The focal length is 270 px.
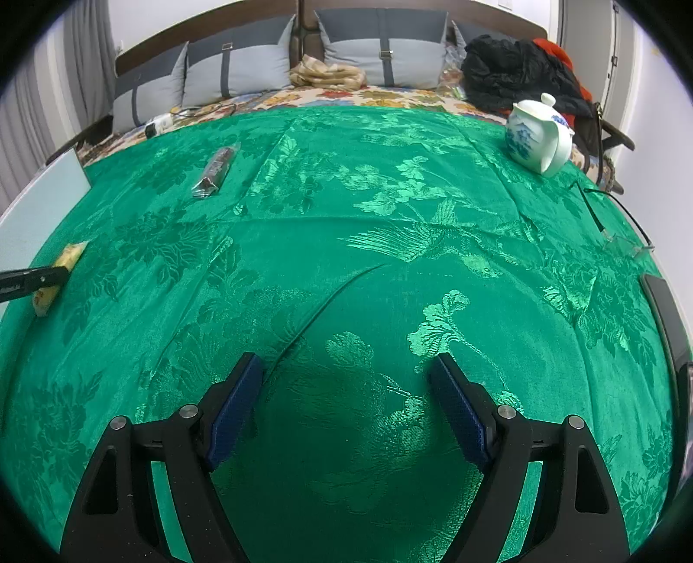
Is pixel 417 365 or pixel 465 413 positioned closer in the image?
pixel 465 413

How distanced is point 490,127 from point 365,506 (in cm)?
54.3

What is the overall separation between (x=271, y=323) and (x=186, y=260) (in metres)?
0.092

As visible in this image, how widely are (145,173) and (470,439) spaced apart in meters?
0.457

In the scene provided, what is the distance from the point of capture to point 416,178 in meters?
0.225

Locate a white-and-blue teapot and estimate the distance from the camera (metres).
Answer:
(537,134), 0.209 metres

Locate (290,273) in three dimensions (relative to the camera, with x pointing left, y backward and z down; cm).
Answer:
(3.1, -15.7, -0.8)

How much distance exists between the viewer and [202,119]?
0.712 meters

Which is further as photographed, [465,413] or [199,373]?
[199,373]

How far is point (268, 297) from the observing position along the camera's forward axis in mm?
147

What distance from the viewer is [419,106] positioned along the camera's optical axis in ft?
2.154

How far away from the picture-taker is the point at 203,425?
0.208ft

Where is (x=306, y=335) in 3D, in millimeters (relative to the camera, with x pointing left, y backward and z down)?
(18, -132, 24)

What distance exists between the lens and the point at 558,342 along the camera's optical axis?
0.119 metres

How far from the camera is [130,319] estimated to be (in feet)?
0.456

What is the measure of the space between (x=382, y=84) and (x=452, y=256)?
1120 mm

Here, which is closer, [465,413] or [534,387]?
[465,413]

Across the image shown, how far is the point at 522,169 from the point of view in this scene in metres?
0.257

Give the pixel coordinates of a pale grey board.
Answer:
(39, 208)
